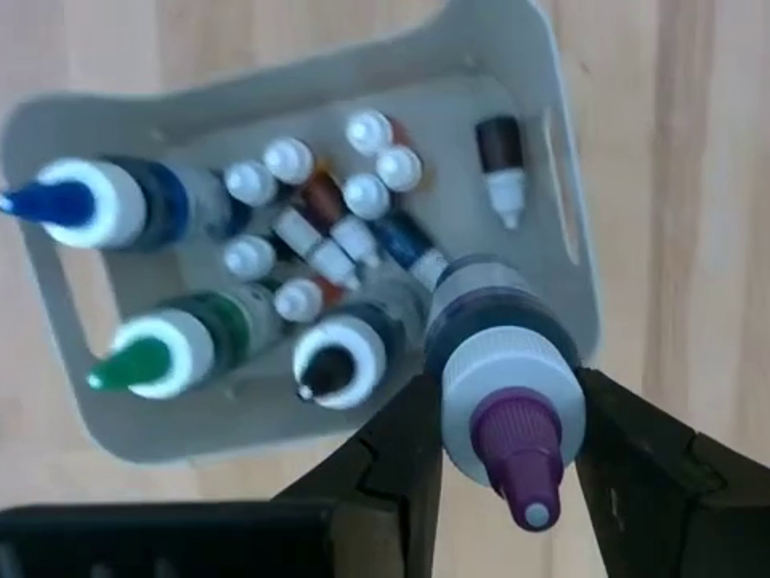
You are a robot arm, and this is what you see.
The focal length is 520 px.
Input: Width across the white cap located at (397,166), please. [inches] Use a full sentence.
Output: Measured across, the white cap located at (397,166) comes to 0.8 in.
Input: The white cap located at (397,166) and the blue-labelled bottle located at (113,201): which one is nearer to the camera? Use a full sentence.
Output: In the comparison between the white cap located at (397,166) and the blue-labelled bottle located at (113,201), the closer to the camera is the blue-labelled bottle.
